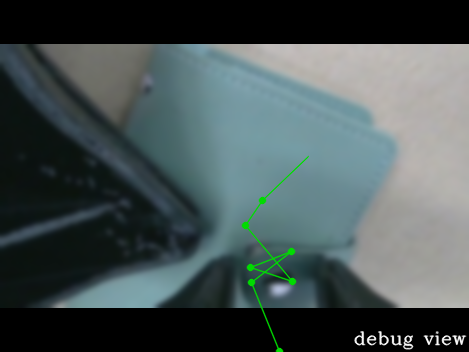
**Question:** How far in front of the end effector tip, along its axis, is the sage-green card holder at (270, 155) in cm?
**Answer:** about 2.7 cm

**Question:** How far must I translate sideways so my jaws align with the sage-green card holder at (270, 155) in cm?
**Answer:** left: 0.1 cm

